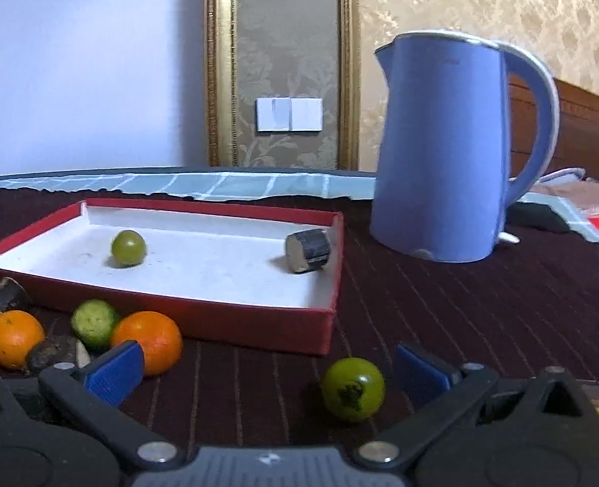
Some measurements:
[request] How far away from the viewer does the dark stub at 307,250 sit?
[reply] The depth of the dark stub at 307,250 is 31.6 cm.
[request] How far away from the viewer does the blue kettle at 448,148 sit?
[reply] The depth of the blue kettle at 448,148 is 33.6 cm.
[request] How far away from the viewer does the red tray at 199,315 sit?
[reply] The depth of the red tray at 199,315 is 22.5 cm.
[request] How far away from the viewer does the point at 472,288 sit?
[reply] The depth of the point at 472,288 is 31.2 cm.
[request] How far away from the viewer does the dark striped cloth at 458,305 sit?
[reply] The depth of the dark striped cloth at 458,305 is 28.4 cm.
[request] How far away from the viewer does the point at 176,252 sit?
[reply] The depth of the point at 176,252 is 36.1 cm.
